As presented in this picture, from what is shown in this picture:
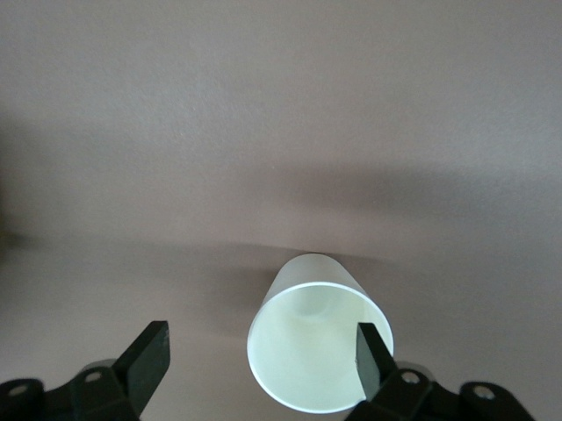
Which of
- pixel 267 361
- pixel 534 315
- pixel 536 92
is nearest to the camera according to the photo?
pixel 267 361

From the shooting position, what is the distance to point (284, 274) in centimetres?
21.5

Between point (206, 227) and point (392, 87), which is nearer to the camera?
point (392, 87)

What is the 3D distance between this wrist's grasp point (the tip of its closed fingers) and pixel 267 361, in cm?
3.6

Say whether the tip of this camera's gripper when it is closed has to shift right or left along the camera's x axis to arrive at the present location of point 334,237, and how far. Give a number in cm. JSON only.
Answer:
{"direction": "right", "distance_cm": 4.7}

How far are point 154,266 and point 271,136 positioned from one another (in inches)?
5.19

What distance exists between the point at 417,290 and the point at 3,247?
1.041ft

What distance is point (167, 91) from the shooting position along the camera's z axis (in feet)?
0.765

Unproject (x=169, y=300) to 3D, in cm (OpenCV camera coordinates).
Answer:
(-8.8, 6.7, 26.3)

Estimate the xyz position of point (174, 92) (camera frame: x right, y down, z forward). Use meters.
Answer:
(-0.075, -0.084, 0.233)

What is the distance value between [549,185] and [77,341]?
14.85 inches

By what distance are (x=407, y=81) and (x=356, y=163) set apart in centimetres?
6.4

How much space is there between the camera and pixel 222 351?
271 mm

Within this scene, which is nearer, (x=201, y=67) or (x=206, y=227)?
(x=201, y=67)

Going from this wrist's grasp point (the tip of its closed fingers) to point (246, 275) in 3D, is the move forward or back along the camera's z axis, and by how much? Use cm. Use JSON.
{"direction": "forward", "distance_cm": 9.4}

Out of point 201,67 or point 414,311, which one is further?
point 414,311

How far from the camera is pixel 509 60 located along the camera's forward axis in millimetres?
224

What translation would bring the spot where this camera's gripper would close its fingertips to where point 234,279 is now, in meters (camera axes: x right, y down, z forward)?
(-0.027, -0.013, 0.094)

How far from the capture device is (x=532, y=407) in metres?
0.273

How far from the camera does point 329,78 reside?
0.751ft

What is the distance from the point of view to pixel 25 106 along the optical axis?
23.8 centimetres

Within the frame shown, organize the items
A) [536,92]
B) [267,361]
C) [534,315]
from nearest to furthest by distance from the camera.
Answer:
[267,361] < [536,92] < [534,315]

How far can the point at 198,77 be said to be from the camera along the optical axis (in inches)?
9.09

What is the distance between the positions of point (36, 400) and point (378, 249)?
210 millimetres

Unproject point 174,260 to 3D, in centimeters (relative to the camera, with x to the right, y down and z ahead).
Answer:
(-8.3, 3.5, 25.7)

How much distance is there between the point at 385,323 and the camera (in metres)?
0.177

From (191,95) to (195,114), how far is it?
13mm
